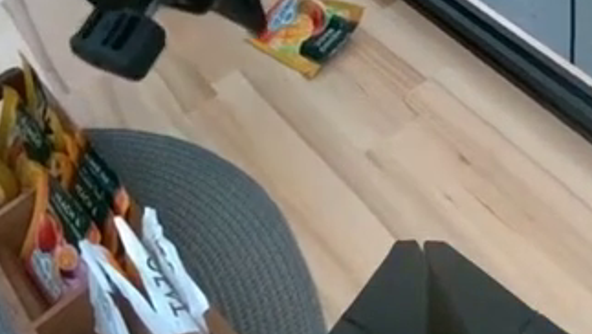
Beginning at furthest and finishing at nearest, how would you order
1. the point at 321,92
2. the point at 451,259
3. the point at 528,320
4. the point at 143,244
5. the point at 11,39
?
the point at 11,39, the point at 321,92, the point at 143,244, the point at 451,259, the point at 528,320

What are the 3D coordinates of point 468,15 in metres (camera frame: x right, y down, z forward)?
(0.122, -0.107, 0.408)

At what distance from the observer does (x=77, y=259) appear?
31.5cm

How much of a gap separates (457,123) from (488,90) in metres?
0.034

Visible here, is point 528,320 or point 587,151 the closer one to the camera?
point 528,320

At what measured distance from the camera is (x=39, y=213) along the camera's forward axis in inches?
13.58

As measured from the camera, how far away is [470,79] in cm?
38.9

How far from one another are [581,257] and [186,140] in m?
0.260

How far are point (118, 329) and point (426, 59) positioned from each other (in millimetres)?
265

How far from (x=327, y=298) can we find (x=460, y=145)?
0.411 feet

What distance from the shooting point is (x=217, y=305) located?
0.336 metres

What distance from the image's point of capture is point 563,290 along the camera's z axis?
295 mm

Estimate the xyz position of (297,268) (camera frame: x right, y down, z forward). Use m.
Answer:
(0.002, 0.057, 0.337)

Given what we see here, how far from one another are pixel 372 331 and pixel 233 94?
1.213 feet

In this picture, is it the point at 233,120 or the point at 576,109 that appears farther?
the point at 233,120

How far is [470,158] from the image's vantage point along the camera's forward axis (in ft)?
1.159

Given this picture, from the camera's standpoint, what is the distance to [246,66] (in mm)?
442

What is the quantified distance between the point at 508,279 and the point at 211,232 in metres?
0.174

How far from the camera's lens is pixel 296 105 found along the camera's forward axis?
410mm

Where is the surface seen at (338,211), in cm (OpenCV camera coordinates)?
(2.6, 2.7, 35.4)

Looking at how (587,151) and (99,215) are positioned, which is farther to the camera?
(587,151)

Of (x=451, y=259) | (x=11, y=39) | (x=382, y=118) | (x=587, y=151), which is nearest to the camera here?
(x=451, y=259)

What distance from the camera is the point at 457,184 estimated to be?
34.6 cm
